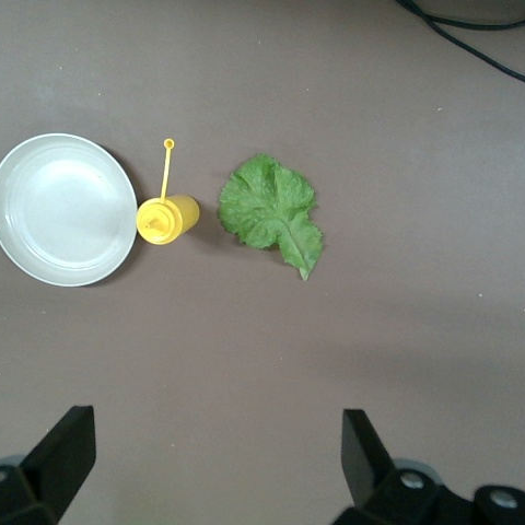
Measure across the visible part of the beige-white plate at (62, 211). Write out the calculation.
Real span ≈ 19.8 cm
Edge pixels: (63, 133), (63, 286)
Apparent span = 286 - 133 = 153 px
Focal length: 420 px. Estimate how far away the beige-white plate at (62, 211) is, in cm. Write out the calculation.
Distance = focal length × real span / apparent span = 420 × 19.8 / 153 = 54.4 cm
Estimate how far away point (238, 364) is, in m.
0.601
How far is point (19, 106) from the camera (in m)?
0.550
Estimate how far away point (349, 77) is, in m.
0.525
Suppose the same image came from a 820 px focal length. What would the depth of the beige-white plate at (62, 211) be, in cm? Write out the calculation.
Distance = focal length × real span / apparent span = 820 × 19.8 / 153 = 106.1 cm
